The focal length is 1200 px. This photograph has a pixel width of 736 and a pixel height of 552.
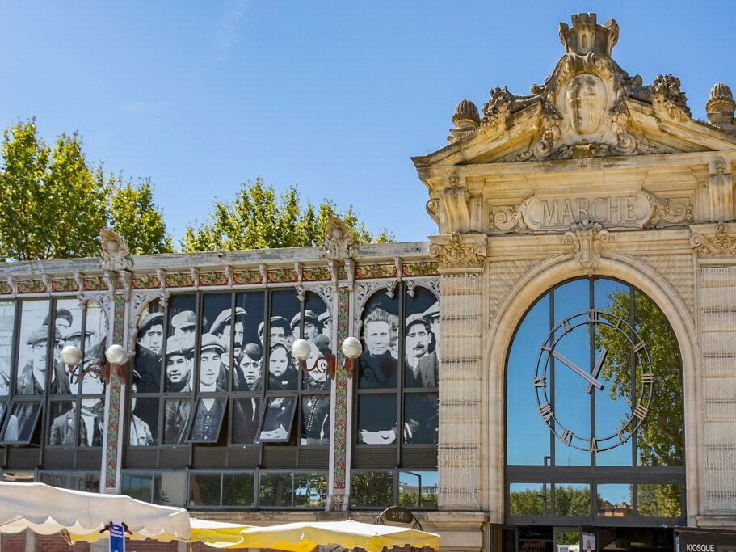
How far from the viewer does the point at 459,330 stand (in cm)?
2493

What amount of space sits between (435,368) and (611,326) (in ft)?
12.6

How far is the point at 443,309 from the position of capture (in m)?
25.2

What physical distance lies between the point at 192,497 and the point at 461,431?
6273 mm

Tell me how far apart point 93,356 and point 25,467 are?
2.97 meters

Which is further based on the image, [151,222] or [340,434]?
[151,222]

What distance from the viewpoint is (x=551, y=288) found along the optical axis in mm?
24973

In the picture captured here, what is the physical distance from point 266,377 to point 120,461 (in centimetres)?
381

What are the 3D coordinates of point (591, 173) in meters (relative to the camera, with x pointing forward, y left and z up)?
(24.38, -4.53, 2.08)

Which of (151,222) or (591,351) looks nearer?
(591,351)

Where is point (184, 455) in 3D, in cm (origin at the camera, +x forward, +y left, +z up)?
(2664, 406, -398)

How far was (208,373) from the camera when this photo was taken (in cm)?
2690

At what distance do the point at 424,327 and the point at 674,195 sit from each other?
5.89 metres

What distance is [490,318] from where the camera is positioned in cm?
2494

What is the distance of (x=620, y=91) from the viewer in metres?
24.3

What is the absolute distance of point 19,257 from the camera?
39.6 metres

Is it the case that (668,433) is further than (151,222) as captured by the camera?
No

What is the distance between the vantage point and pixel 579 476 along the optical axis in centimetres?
2402

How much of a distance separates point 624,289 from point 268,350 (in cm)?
781

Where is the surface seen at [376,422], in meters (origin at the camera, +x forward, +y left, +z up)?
(25.69, -0.19, -3.12)

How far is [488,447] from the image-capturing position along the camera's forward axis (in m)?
24.4
